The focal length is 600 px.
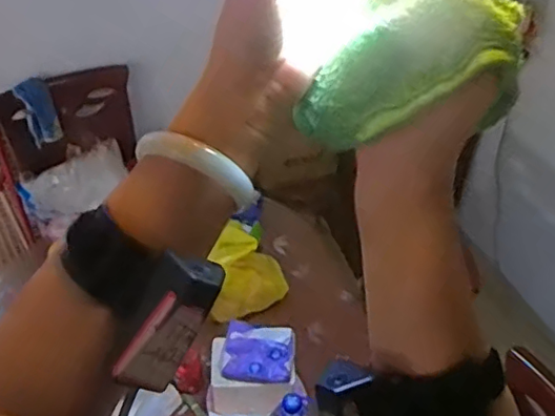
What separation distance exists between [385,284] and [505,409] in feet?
0.303

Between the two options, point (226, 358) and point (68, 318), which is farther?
point (226, 358)

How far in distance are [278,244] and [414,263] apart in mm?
1268

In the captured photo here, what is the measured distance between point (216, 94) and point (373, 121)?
83mm

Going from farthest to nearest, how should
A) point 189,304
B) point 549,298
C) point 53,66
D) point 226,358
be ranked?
point 549,298 → point 53,66 → point 226,358 → point 189,304

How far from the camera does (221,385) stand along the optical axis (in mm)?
1182

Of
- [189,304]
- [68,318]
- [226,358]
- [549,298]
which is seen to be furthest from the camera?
[549,298]

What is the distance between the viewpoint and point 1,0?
1.669m

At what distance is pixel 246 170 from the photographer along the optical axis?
32.3cm

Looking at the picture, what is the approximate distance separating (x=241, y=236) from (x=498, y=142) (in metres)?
1.329

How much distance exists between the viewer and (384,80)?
304 millimetres

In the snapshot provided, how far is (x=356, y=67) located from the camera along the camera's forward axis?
0.309 meters

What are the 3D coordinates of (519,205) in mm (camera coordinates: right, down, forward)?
(911, -10, 2262)

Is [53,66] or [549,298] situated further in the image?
[549,298]

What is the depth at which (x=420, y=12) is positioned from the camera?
0.284m

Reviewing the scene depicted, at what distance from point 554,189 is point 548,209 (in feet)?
0.245

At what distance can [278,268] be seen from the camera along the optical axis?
5.039 feet

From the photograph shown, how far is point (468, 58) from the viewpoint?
279 mm

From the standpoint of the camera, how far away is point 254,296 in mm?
1371

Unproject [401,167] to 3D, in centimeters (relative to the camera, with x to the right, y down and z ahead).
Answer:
(6.5, -2.1, 31.5)

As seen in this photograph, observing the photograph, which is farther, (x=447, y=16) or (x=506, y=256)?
(x=506, y=256)

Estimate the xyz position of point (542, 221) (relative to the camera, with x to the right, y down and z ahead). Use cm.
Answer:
(96.4, 4.8, 218.5)

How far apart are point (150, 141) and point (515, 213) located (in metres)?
2.178
